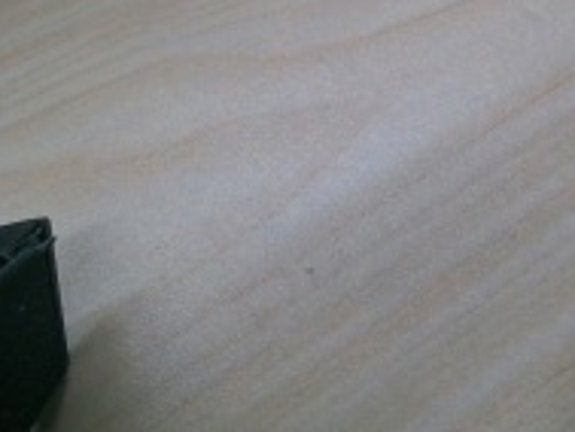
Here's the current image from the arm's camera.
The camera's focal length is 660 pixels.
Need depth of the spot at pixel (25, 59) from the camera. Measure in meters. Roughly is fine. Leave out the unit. 0.13
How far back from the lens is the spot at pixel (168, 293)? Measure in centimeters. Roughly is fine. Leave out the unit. 10
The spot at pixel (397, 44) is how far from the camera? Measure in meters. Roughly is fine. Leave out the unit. 0.12
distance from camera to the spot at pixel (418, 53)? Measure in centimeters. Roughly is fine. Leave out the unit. 12
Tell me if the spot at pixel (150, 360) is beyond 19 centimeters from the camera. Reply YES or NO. NO
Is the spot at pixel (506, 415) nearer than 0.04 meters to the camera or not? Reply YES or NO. NO
